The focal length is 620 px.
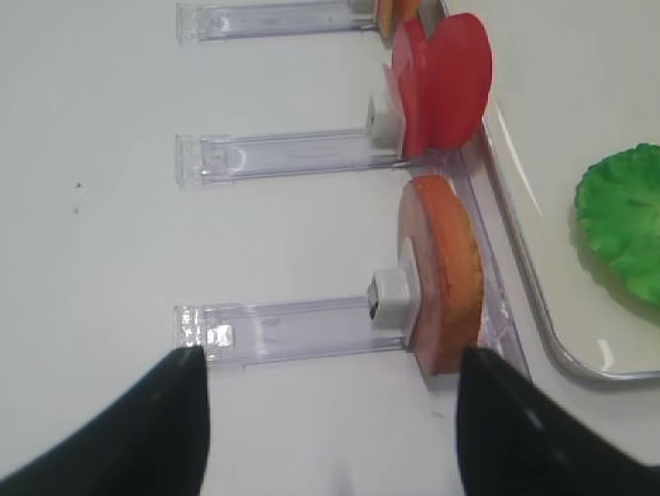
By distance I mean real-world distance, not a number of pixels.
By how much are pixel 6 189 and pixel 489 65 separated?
0.30 m

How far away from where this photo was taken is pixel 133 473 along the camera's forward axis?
0.08 meters

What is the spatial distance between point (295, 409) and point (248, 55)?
0.27 meters

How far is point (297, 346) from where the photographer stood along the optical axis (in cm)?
34.1

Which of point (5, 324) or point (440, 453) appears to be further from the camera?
point (5, 324)

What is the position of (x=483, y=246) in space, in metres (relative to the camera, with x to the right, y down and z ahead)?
(0.093, -0.001, 0.374)

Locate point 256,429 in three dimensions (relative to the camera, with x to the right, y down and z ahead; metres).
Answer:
(-0.037, 0.092, 0.318)

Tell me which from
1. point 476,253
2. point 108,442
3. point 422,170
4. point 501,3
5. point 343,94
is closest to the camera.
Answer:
point 108,442

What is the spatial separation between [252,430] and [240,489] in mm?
27

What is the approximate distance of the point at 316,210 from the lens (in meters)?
0.39

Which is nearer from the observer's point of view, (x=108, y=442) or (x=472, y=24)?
(x=108, y=442)

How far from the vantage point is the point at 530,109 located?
1.427ft

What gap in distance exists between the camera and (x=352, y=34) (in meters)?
0.47

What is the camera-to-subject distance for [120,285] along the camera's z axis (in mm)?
358

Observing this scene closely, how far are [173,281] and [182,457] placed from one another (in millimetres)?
266

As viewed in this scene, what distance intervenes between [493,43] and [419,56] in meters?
0.15

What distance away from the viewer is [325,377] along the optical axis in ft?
1.09

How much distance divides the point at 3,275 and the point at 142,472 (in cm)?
32.0

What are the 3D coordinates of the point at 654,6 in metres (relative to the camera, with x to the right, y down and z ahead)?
(0.257, -0.191, 0.489)

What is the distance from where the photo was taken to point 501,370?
0.10 m

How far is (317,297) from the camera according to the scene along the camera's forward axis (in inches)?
14.04

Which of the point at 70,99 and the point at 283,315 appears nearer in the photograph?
the point at 283,315

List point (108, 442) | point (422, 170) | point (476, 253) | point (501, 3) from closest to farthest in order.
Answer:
point (108, 442)
point (476, 253)
point (422, 170)
point (501, 3)
